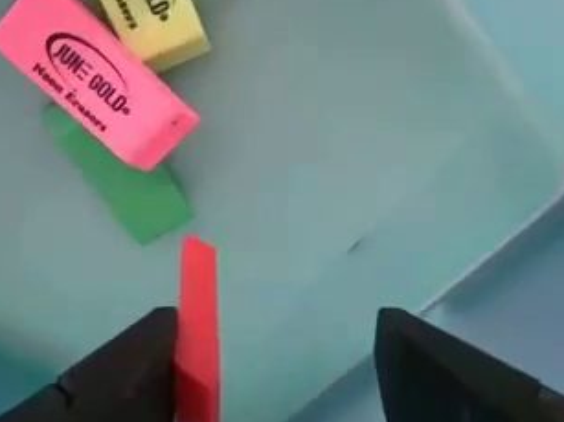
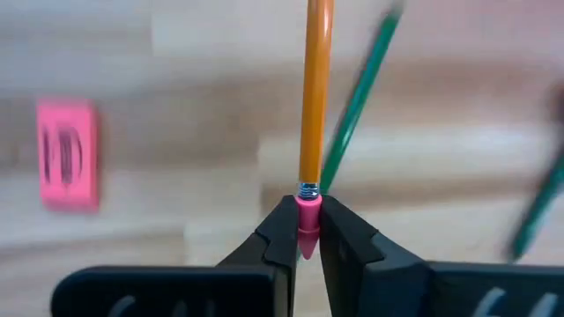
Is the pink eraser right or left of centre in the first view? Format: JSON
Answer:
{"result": "left"}
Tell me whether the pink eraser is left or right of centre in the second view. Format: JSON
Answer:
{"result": "left"}
